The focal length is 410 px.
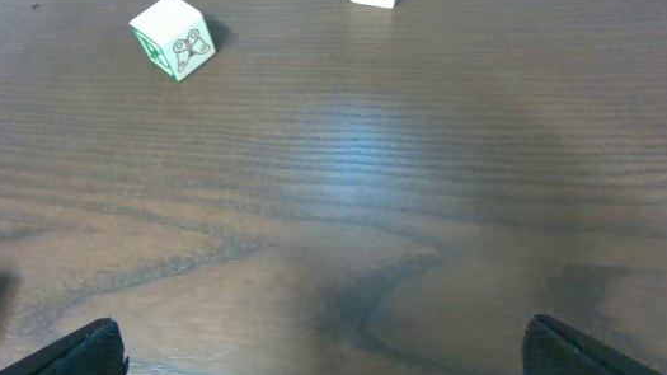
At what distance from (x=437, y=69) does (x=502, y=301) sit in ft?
0.430

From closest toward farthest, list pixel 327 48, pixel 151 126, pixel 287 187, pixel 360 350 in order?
1. pixel 360 350
2. pixel 287 187
3. pixel 151 126
4. pixel 327 48

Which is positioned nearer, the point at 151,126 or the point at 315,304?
the point at 315,304

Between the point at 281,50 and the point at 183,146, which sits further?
the point at 281,50

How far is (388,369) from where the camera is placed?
6.46 inches

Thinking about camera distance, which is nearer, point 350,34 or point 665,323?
point 665,323

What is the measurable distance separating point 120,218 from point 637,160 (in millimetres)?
255

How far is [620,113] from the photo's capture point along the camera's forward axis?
0.715 feet

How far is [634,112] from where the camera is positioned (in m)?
0.218

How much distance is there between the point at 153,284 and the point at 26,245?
0.233ft

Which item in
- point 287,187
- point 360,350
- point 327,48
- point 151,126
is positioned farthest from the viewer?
point 327,48

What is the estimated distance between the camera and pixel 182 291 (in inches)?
7.14

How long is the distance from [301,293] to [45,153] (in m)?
0.164

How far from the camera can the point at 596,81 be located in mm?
228

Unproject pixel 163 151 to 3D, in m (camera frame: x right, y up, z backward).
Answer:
(-0.091, 0.019, -0.217)

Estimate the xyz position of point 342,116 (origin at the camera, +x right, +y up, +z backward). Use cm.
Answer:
(0.4, 3.8, -22.4)

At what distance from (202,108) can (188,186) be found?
0.049 m

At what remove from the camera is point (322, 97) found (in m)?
0.230

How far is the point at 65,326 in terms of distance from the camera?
0.176m

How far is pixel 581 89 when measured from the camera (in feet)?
0.742

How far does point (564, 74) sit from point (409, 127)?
0.093 metres

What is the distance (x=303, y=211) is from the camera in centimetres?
19.8

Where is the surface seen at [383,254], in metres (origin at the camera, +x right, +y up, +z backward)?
(0.022, -0.030, -0.187)
